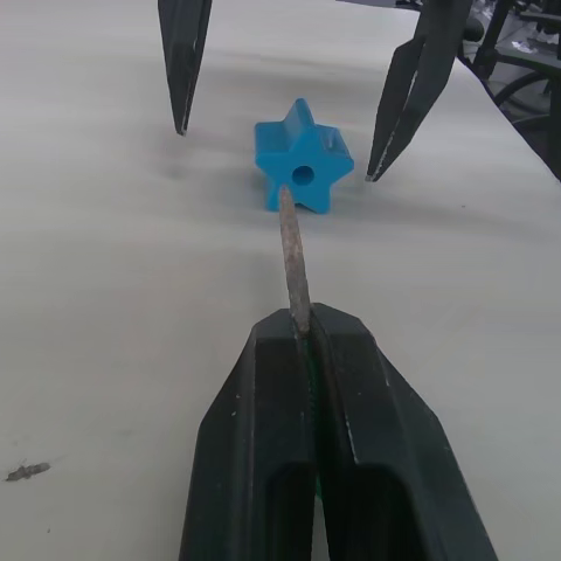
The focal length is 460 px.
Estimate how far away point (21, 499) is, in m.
0.088
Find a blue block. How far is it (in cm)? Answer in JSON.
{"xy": [302, 161], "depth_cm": 15.2}
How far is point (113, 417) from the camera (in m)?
0.100
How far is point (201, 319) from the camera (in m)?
0.121
